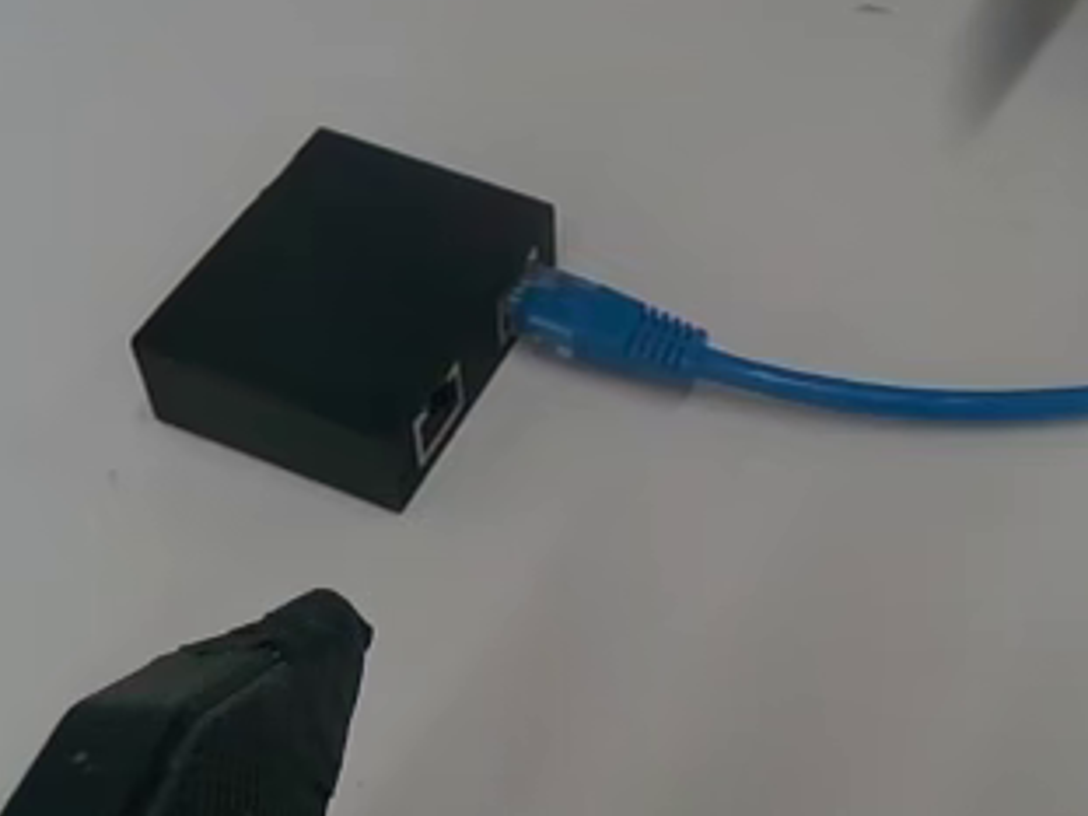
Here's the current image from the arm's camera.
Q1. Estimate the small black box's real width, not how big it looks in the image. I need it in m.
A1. 0.047 metres

